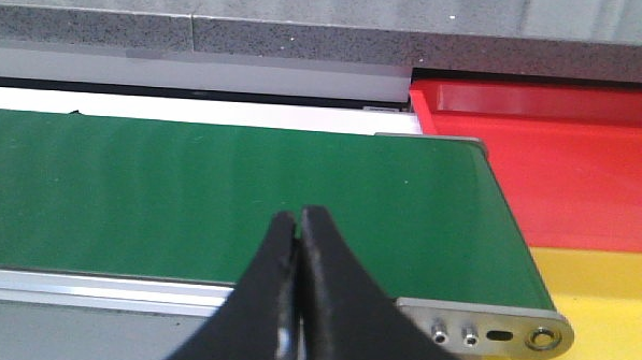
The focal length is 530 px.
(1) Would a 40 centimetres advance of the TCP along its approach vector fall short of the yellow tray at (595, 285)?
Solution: no
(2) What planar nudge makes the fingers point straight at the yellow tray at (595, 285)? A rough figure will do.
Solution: right 18 centimetres, down 15 centimetres
